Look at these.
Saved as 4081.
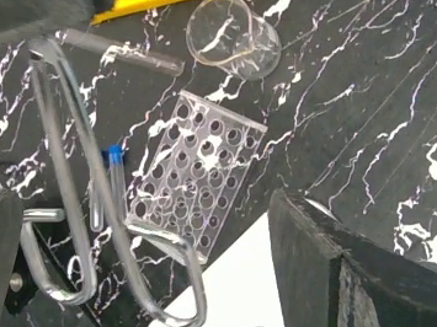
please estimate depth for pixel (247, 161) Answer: 463 millimetres
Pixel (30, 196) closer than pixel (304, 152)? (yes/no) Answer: No
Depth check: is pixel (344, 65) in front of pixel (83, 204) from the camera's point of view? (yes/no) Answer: Yes
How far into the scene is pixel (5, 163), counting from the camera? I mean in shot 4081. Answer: 628 millimetres
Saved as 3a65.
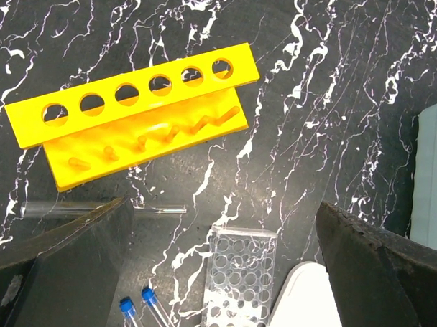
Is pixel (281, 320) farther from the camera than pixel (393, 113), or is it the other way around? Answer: Pixel (393, 113)
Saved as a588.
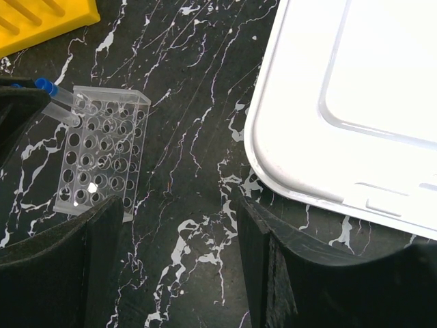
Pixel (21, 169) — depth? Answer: 337 millimetres
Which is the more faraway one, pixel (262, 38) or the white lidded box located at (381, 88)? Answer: Pixel (262, 38)
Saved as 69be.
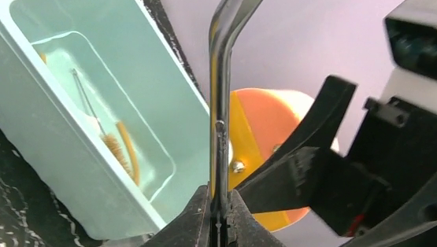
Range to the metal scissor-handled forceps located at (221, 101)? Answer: 108 millimetres
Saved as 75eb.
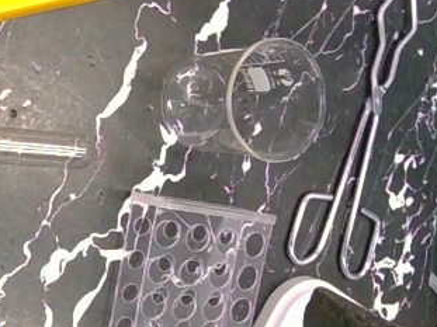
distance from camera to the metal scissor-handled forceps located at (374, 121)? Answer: 430 millimetres
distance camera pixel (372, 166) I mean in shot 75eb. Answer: 434 millimetres
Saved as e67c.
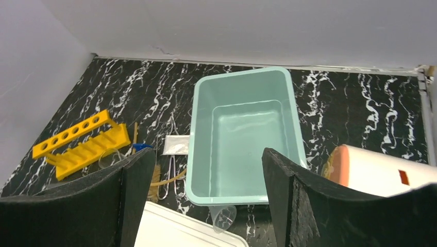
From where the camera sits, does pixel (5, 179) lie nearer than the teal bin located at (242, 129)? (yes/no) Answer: No
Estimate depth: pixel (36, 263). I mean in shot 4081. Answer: 563 millimetres
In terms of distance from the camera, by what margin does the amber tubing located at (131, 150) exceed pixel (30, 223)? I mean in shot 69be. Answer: 159 millimetres
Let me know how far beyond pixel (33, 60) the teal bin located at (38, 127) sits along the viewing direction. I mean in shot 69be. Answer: 49 millimetres
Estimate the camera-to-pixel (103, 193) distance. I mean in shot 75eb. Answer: 322 millimetres
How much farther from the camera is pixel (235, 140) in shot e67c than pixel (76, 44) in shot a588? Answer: 243 millimetres
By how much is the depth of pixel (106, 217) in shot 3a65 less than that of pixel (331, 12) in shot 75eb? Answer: 283 millimetres
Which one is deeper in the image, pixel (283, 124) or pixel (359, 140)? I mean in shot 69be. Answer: Pixel (283, 124)
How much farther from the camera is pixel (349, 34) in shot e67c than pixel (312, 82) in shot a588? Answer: 411 millimetres
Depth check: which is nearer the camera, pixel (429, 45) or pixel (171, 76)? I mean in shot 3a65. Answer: Pixel (171, 76)
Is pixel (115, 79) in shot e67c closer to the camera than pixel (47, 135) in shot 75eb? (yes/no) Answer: No
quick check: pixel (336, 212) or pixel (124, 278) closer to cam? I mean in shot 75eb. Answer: Pixel (124, 278)
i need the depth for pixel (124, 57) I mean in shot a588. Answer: 331 millimetres
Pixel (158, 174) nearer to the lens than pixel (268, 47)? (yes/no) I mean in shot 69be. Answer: Yes
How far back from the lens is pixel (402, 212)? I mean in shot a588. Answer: 138 millimetres
